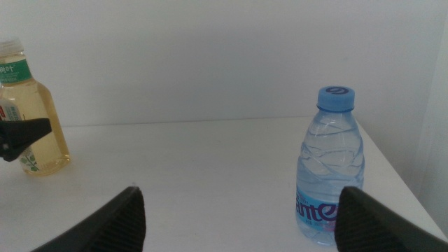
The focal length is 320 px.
### How far should the hand move laterally to line up with the green neck label? Round it.
0.29 metres to the left

### How far ahead of the fingertips is the bottle near (330, 163), measured along the gripper's pointing direction? Round it.
0.16 metres

### How far should the hand move laterally to line up with the bottle near (330, 163)? Round it.
0.09 metres to the right

